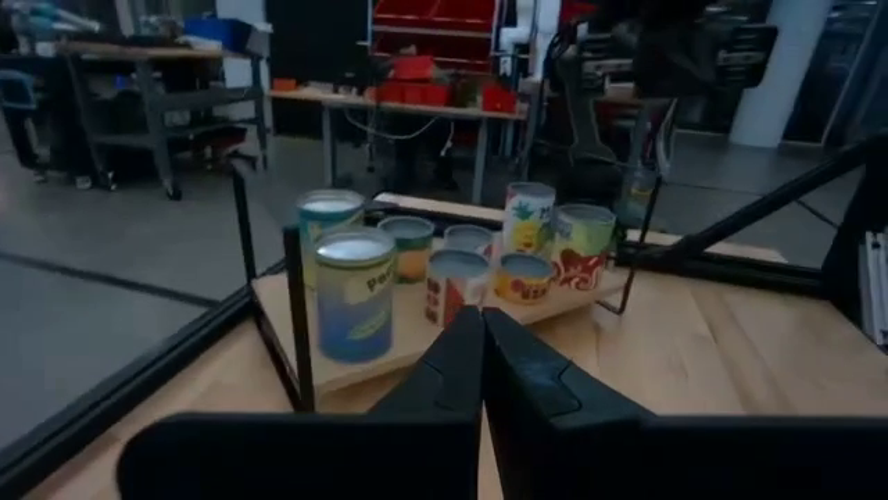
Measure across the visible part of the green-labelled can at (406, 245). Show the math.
True span ≈ 7.8 cm
Opposite edges: (406, 217), (406, 282)
Apparent span = 282 − 217 = 65 px
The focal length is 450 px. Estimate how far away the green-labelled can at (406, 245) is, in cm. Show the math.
Distance = focal length × true span ÷ apparent span = 450 × 7.8 ÷ 65 = 54.0 cm
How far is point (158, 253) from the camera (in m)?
2.46
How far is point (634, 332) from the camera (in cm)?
52.8
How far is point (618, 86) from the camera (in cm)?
45.1
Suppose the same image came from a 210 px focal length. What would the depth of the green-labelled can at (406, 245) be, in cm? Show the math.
Distance = focal length × true span ÷ apparent span = 210 × 7.8 ÷ 65 = 25.2 cm
